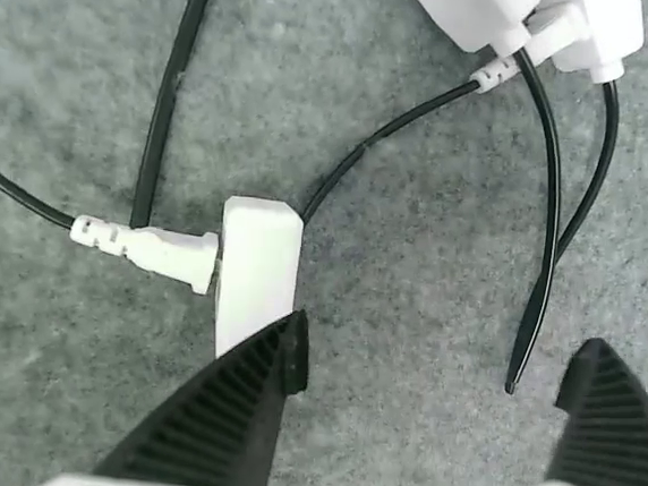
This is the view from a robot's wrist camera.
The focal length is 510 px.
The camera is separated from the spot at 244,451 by 3.5 inches.
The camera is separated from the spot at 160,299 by 6.8 inches.
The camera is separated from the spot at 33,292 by 6.4 inches.
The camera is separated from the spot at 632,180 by 8.7 inches.
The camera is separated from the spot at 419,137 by 7.5 inches.
